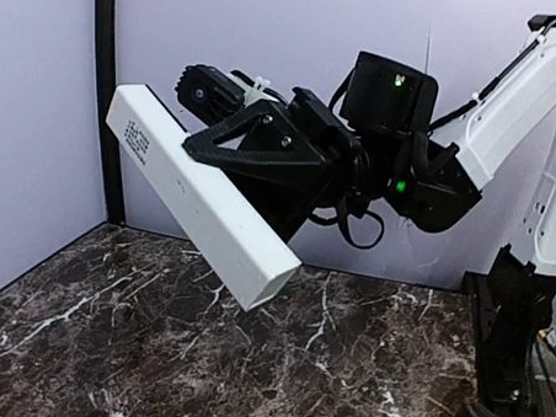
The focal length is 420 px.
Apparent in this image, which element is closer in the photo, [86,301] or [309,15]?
[86,301]

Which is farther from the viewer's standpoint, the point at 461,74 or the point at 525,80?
the point at 461,74

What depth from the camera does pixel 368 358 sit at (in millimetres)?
499

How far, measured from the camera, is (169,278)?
0.649m

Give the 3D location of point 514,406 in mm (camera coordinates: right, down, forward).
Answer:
(278, 231, 403)

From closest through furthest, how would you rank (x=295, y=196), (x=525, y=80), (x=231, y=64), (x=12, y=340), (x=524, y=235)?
(x=295, y=196)
(x=525, y=80)
(x=524, y=235)
(x=12, y=340)
(x=231, y=64)

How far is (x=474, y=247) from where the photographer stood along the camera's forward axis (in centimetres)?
68.7

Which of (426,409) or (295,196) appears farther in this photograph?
(426,409)

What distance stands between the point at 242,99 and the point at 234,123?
0.064 metres

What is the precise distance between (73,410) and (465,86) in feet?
2.265

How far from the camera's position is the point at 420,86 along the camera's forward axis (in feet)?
1.027

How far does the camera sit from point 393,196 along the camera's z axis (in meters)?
0.352

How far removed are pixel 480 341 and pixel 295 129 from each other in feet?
1.454

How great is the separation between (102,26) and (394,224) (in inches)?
26.58

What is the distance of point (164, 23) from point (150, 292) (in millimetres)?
487

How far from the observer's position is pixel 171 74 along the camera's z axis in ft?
2.484

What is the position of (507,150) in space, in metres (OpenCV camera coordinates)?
(0.207, -0.052, 0.340)

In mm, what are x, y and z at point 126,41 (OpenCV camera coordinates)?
(-304, -335, 765)

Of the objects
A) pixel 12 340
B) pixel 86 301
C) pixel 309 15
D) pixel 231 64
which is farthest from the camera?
pixel 231 64

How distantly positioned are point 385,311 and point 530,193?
0.320 metres

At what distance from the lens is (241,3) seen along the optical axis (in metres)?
0.664

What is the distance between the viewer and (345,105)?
0.332 meters

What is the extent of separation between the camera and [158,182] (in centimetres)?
22.3
